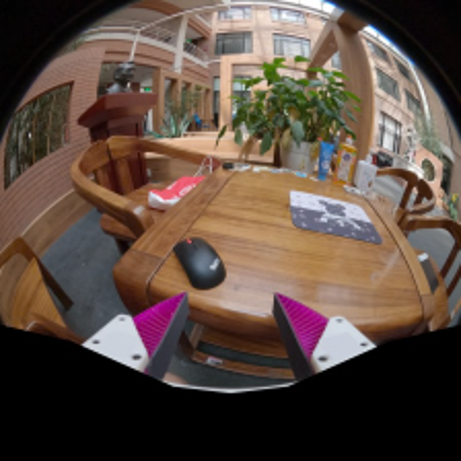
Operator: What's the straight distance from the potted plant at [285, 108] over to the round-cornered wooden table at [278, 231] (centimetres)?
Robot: approx. 92.4 centimetres
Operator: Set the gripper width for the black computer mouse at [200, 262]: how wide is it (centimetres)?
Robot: approx. 5.0 centimetres
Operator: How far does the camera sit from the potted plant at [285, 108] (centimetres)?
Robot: approx. 86.2 centimetres
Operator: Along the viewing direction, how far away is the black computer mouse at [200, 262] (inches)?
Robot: approx. 9.6 inches
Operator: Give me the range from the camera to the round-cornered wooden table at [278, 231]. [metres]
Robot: approx. 0.353 metres
